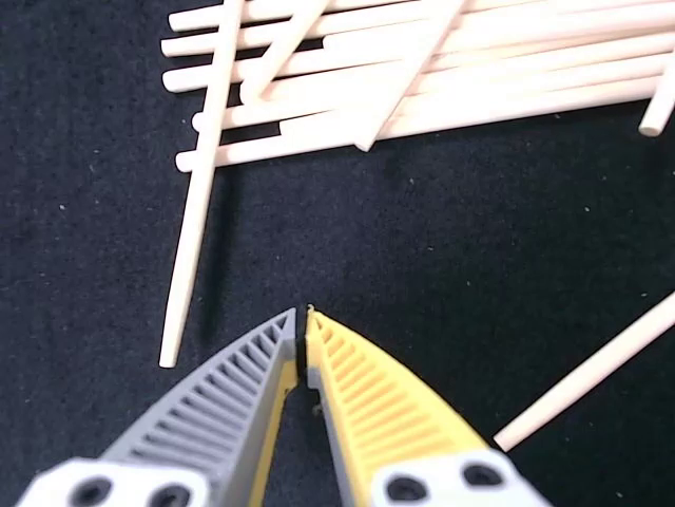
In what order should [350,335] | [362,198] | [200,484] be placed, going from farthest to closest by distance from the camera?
1. [362,198]
2. [350,335]
3. [200,484]

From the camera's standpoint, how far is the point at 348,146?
0.454ft

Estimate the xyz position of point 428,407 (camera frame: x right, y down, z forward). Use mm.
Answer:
(20, 30, 92)

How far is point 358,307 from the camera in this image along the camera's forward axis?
0.135 m

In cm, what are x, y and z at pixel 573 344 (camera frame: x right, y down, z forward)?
(6.7, 2.6, 13.0)

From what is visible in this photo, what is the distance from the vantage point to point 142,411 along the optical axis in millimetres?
137

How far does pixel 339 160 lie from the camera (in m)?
0.138

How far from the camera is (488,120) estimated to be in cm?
13.1

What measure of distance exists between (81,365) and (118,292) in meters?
0.024

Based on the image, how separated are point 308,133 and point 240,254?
39 millimetres

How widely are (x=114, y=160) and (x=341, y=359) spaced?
91 mm

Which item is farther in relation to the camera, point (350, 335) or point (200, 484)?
point (350, 335)

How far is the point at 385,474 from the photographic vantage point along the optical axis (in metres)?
0.074

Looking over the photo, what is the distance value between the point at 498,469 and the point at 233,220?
0.094 meters

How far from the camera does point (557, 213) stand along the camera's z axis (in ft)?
0.436

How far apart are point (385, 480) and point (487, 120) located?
0.097m

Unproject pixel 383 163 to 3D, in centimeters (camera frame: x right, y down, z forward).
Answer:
(1.6, -2.4, 13.7)

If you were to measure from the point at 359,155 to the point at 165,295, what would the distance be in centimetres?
6.9

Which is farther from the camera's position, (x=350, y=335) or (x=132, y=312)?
(x=132, y=312)

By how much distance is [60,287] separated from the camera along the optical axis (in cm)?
14.1

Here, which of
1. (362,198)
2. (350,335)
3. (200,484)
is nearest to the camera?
(200,484)

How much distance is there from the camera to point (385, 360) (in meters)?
0.105
